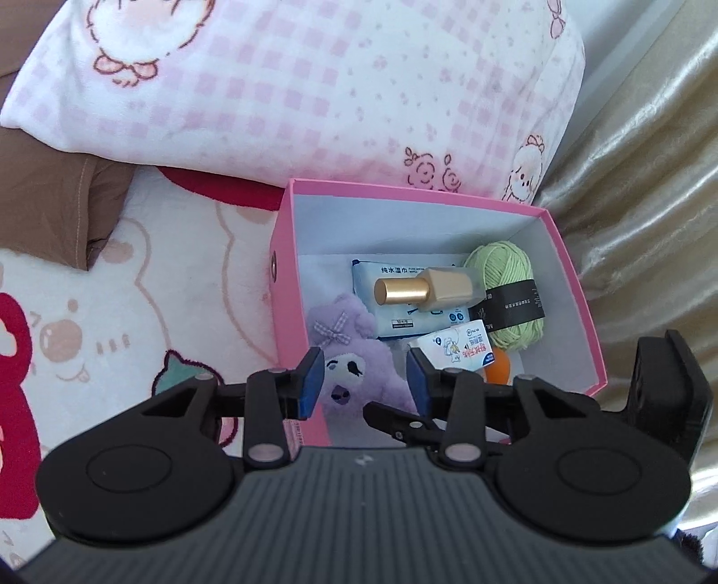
closer one (the spot at pixel (132, 58), the spot at pixel (584, 428)):
spot at pixel (584, 428)
the spot at pixel (265, 241) camera depth (meters):
0.30
Euclidean the spot at pixel (151, 478)–the spot at pixel (320, 312) (meters):
0.24
the spot at pixel (151, 478) distance to camera (meters):
0.05
the spot at pixel (265, 241) distance from the spot at pixel (584, 428) (meters):
0.29
the spot at pixel (149, 427) range from camera (meters):
0.06
the spot at pixel (274, 221) to the spot at pixel (149, 427) straight line (meters):
0.27
distance camera to the spot at pixel (320, 312) (meters):
0.29
